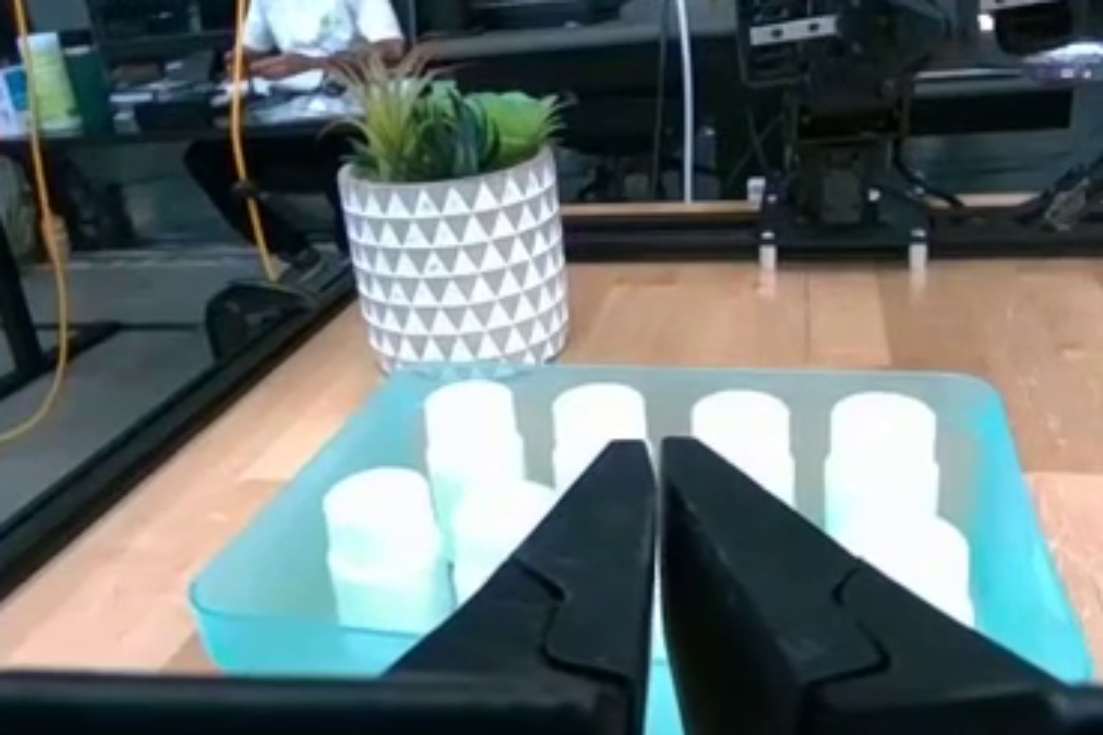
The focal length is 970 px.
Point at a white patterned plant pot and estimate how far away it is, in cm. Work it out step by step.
Pixel: (458, 237)
Endpoints: (357, 273), (562, 254)
Size in the image = √((562 − 357)² + (273 − 254)²) = 206 px
Actual size ≈ 12.1 cm
Distance from the camera = focal length × actual size / size in the image = 970 × 12.1 / 206 = 57.0 cm
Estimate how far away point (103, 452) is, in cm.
51.0
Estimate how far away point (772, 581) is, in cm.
7.2
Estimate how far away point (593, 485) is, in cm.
9.1
